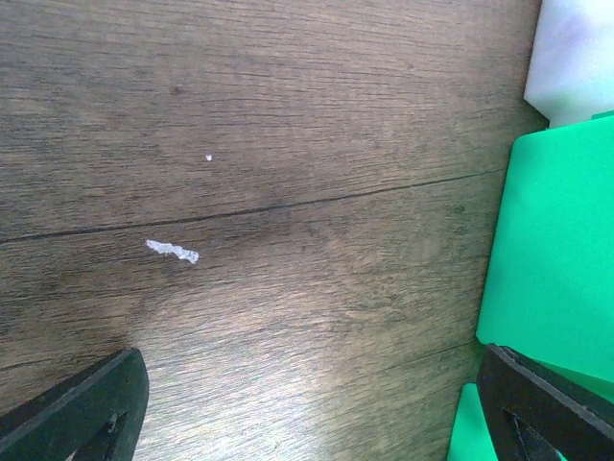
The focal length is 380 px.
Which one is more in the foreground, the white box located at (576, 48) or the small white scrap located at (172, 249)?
the small white scrap
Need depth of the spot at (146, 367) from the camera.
10.4 cm
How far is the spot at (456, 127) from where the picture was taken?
16.6 cm
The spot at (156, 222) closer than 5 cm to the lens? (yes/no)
no
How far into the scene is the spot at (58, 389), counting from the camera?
7.1 cm
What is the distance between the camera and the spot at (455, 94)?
16.6 cm
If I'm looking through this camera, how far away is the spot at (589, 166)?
15.0 cm
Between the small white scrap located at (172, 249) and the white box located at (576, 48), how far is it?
19.9 cm
